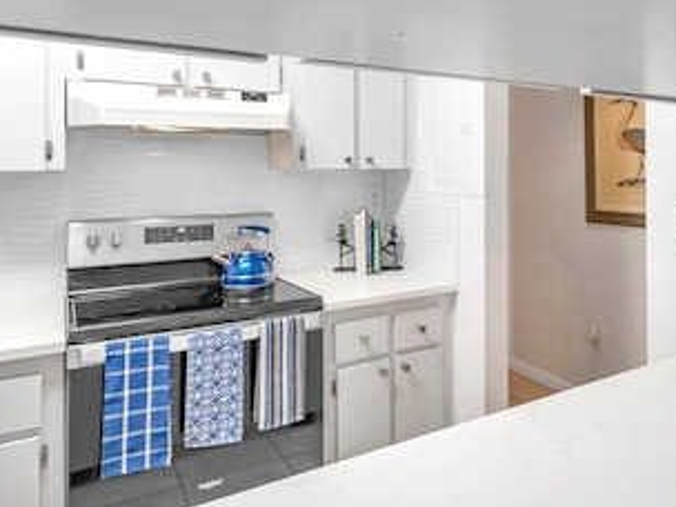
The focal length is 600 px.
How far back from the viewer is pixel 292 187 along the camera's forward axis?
2.91m

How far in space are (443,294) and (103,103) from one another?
150cm

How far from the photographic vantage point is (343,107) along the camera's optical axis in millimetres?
2646

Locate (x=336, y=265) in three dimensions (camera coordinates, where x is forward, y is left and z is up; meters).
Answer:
(3.03, -0.02, -0.04)

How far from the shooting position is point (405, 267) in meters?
2.96

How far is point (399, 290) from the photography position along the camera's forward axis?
250 cm

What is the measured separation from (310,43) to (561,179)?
320cm

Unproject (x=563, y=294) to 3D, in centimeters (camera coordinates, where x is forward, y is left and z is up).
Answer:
(346, -137, -24)

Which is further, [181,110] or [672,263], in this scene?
[181,110]

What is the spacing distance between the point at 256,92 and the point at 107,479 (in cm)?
140

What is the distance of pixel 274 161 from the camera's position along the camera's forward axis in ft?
9.16

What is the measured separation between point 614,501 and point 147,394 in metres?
1.60

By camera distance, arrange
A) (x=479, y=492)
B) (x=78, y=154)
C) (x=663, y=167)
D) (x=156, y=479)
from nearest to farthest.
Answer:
(x=479, y=492) → (x=663, y=167) → (x=156, y=479) → (x=78, y=154)

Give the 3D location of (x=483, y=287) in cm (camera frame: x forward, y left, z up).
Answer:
(253, -64, -14)

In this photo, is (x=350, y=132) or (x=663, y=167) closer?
(x=663, y=167)

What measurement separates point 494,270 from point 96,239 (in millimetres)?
1610

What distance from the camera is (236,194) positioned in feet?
9.23

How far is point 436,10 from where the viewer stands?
396 millimetres

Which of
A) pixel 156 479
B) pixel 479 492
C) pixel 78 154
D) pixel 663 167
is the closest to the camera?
pixel 479 492

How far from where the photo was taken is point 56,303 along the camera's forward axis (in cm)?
249

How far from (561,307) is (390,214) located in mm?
1258

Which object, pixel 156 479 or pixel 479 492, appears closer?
pixel 479 492

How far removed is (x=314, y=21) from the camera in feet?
1.43
